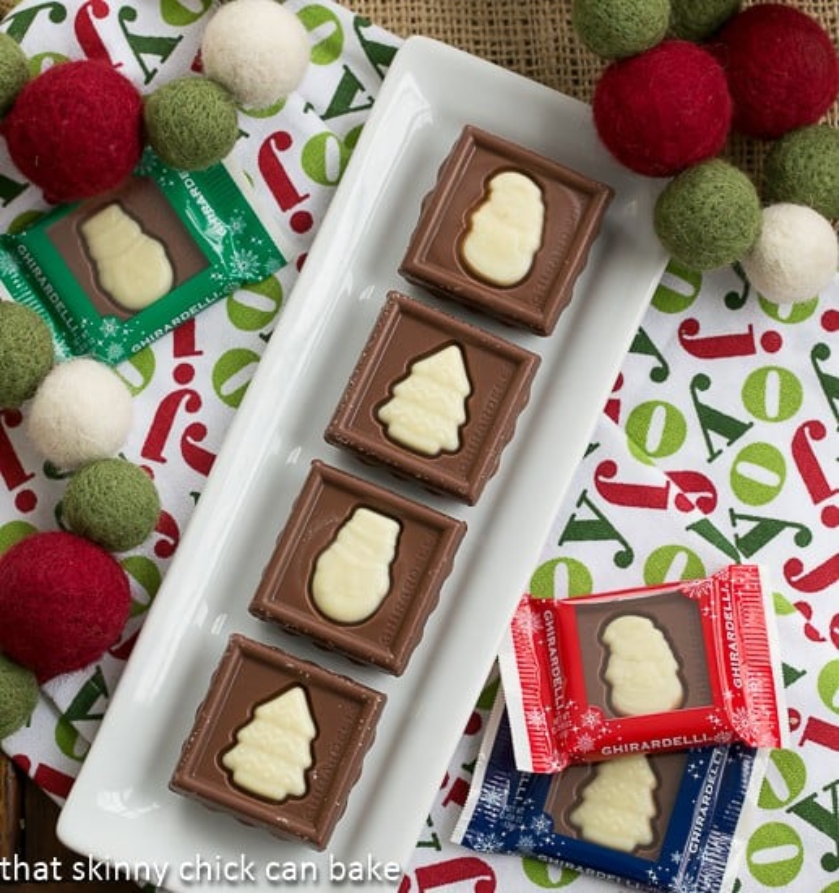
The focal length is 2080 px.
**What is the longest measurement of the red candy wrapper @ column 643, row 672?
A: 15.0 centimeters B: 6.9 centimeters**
B

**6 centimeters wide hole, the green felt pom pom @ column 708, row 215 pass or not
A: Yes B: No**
A

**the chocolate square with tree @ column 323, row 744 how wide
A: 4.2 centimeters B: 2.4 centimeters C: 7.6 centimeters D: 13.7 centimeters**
A

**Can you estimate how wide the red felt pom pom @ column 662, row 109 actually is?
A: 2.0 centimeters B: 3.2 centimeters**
B

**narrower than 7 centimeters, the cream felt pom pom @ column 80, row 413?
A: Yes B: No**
A

